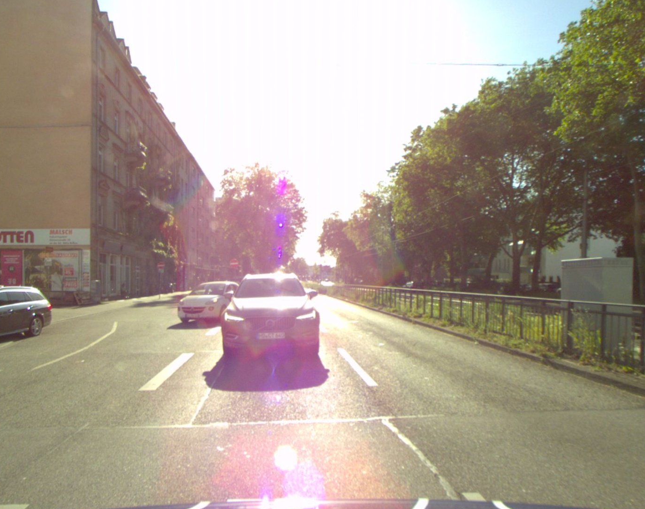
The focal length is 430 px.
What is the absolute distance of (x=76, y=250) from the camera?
2494cm

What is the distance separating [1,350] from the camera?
32.5 ft

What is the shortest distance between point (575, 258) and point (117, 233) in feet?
219

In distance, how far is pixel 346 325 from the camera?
14.1m

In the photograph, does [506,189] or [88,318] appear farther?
[506,189]

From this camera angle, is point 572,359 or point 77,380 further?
point 572,359

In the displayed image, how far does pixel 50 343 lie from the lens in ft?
36.6

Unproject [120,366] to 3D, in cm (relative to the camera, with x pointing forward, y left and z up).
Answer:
(796, 407, -222)

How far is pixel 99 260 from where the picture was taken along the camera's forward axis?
2584cm

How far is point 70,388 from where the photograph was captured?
629cm

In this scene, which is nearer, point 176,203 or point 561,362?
point 561,362

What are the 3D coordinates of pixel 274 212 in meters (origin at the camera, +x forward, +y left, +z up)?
(66.86, 7.92, 6.41)

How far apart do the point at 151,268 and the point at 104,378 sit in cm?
3349

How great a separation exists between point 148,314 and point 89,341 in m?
8.60

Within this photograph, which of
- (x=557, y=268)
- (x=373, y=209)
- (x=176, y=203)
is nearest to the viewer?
(x=176, y=203)

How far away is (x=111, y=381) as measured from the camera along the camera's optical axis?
22.1ft

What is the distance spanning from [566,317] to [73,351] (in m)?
10.6

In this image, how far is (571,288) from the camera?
26.4 ft

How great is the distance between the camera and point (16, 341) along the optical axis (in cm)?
1148

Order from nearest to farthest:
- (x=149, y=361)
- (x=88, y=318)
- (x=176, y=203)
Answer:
(x=149, y=361) → (x=88, y=318) → (x=176, y=203)

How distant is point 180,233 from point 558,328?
44.9 metres

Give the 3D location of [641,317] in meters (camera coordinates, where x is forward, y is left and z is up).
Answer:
(6.09, -4.20, -0.85)

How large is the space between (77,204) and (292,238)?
48208 mm
